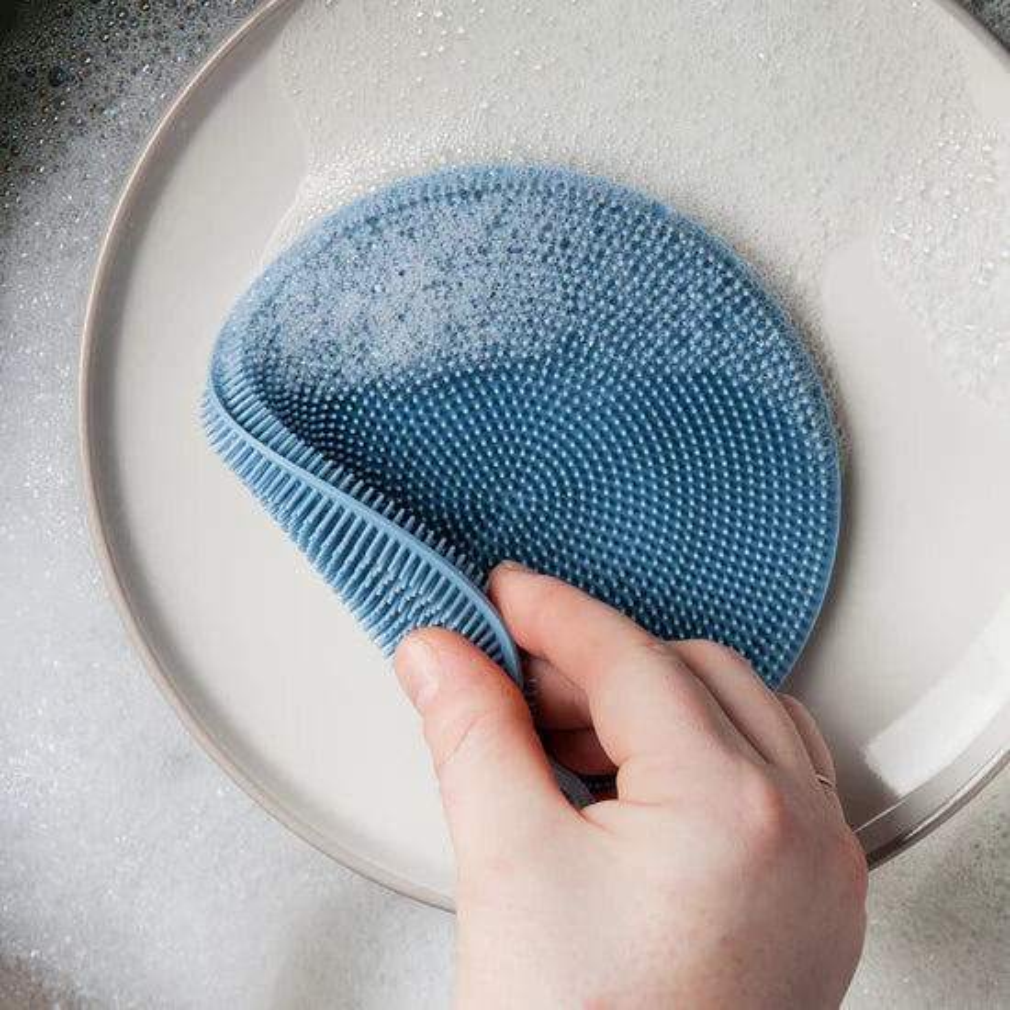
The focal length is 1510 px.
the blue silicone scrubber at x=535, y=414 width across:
14.0cm
